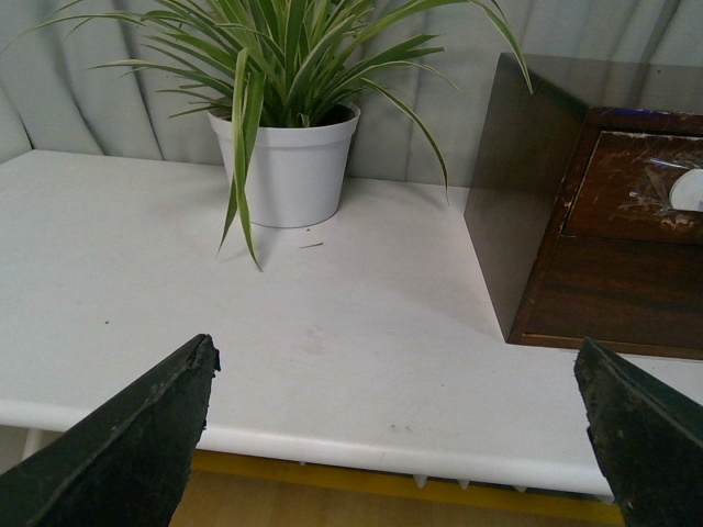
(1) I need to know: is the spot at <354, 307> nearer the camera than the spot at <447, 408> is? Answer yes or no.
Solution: No.
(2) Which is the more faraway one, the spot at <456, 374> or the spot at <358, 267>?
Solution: The spot at <358, 267>.
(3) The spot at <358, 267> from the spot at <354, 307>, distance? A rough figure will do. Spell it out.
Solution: Seventy-three millimetres.
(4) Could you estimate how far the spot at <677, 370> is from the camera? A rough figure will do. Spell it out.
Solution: Three hundred seventy-six millimetres.
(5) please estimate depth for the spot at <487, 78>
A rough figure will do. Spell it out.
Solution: Five hundred eighty-three millimetres.
